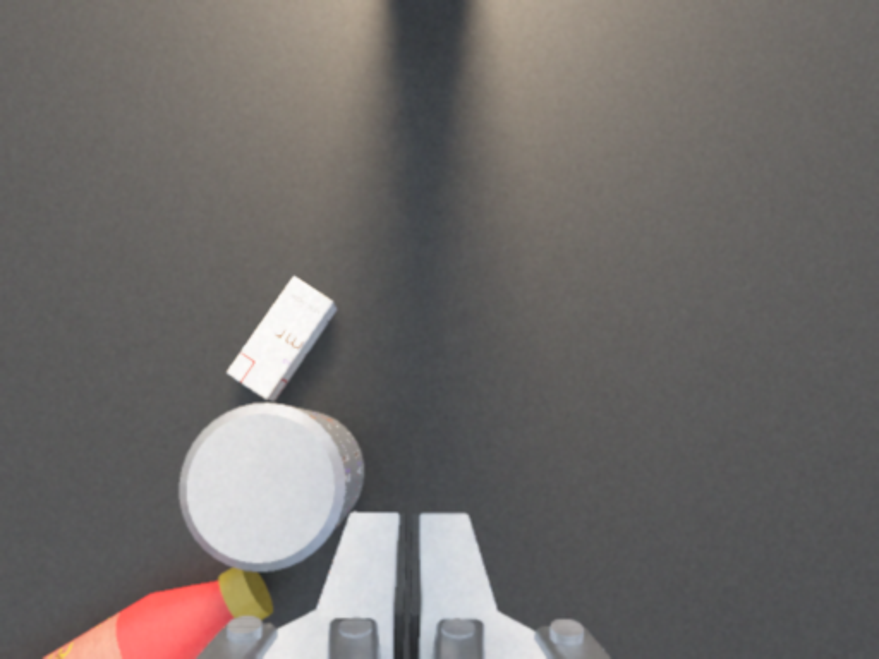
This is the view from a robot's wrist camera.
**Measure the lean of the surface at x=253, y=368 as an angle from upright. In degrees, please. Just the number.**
90

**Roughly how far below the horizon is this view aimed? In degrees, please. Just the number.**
82

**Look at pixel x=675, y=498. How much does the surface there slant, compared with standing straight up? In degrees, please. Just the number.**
90

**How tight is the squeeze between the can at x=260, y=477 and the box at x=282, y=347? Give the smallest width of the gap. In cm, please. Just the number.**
1.0

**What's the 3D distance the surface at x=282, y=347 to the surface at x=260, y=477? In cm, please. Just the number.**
11.6

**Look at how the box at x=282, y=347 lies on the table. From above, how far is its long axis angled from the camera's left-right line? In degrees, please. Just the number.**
57

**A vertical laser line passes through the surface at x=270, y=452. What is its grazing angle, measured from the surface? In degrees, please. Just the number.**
90

